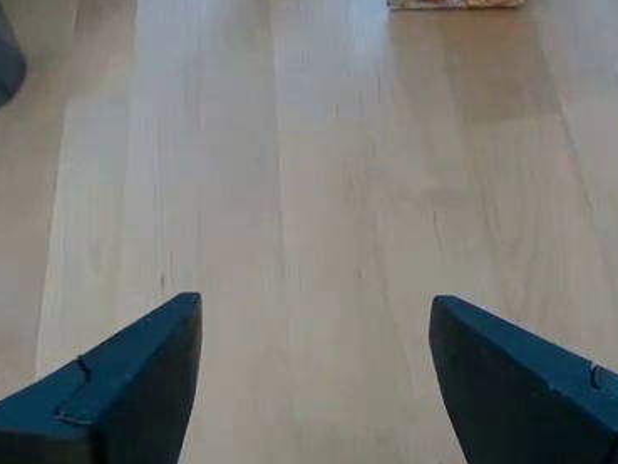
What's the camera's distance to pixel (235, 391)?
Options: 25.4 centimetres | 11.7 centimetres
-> 25.4 centimetres
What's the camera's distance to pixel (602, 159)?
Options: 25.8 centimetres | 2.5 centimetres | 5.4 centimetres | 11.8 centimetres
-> 25.8 centimetres
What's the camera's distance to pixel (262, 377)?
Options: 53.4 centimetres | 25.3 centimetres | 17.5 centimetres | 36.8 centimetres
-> 25.3 centimetres
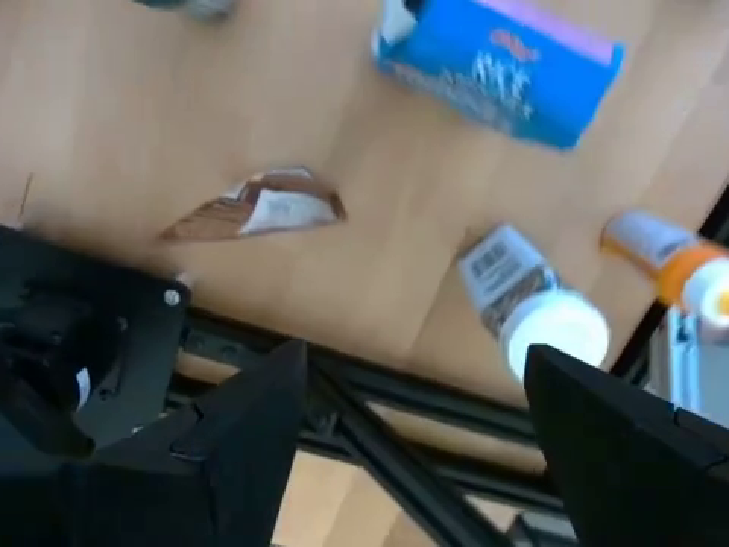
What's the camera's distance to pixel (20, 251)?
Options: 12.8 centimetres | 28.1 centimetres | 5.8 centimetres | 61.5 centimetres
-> 28.1 centimetres
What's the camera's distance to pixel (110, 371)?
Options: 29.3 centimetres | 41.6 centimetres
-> 29.3 centimetres
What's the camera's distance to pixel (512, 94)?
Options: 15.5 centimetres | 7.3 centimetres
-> 15.5 centimetres
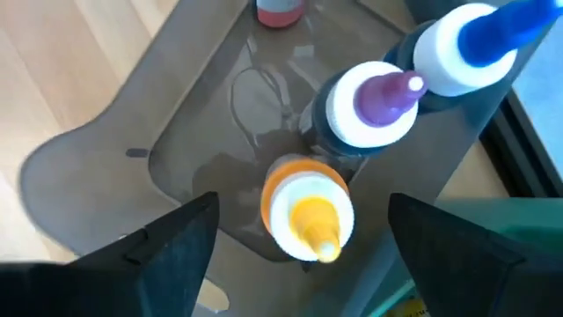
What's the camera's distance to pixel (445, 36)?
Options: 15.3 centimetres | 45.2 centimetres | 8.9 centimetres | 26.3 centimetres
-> 8.9 centimetres
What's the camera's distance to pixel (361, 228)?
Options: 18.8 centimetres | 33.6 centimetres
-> 18.8 centimetres
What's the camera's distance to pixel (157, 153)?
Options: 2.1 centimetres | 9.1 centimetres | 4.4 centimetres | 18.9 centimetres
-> 18.9 centimetres
